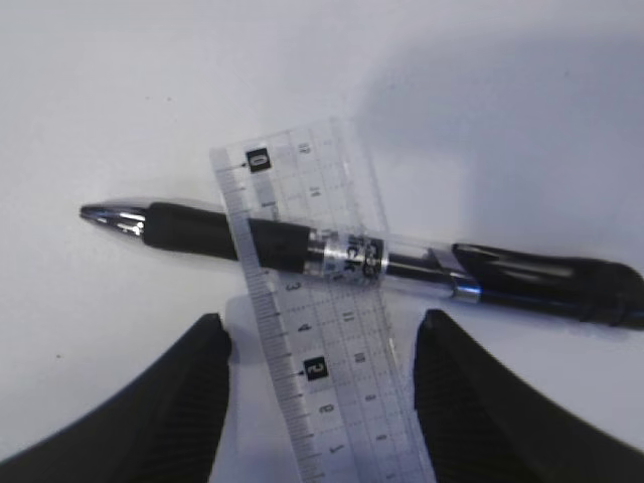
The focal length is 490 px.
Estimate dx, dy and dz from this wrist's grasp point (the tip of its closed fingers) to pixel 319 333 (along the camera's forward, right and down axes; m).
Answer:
(0.004, 0.000, 0.003)

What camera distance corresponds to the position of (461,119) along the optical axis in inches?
4.95

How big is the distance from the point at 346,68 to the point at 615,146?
0.071 metres

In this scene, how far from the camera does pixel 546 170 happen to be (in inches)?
5.00

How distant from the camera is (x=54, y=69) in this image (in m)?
0.122

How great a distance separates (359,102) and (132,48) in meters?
0.058

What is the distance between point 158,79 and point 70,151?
28 mm

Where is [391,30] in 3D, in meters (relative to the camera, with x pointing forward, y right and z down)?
(0.124, 0.017, -0.048)

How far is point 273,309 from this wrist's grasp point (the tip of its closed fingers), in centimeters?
1.3

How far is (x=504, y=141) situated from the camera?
0.414 feet

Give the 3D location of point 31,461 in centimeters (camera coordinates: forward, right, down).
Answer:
(6.2, -3.7, 3.0)

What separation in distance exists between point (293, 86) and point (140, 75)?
0.038 m

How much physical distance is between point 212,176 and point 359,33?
0.051 m

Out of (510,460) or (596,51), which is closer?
(510,460)

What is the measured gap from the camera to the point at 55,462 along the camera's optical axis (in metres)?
0.062

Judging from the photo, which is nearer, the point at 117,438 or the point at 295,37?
the point at 117,438

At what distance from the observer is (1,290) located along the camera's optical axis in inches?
4.97

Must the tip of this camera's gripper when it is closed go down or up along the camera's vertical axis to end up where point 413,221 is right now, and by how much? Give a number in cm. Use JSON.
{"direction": "up", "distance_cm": 2.6}

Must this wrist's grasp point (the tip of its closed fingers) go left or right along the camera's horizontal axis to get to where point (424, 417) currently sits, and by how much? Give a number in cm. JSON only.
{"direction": "right", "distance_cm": 2.3}

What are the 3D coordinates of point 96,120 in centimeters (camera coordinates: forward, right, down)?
(12.3, -5.7, -2.5)

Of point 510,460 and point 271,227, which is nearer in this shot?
point 510,460

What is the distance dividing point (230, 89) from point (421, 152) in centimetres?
5.0

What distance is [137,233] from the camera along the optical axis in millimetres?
119

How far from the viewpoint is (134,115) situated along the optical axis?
0.123 meters

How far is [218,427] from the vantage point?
10.7 cm
